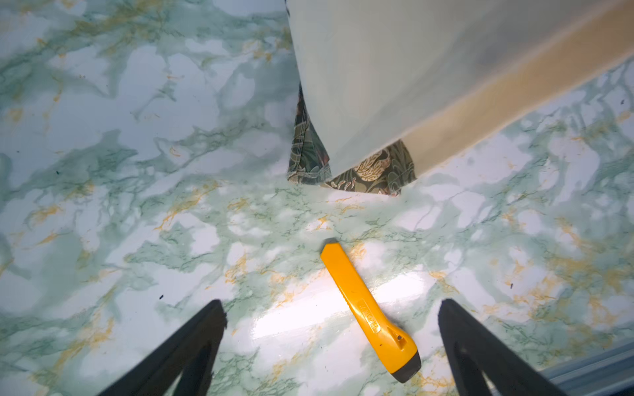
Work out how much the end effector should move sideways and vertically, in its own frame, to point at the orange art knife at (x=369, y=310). Go 1.7 inches right and 4.8 inches down.
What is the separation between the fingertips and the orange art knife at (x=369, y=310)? Around 6.1 inches, I'd say.
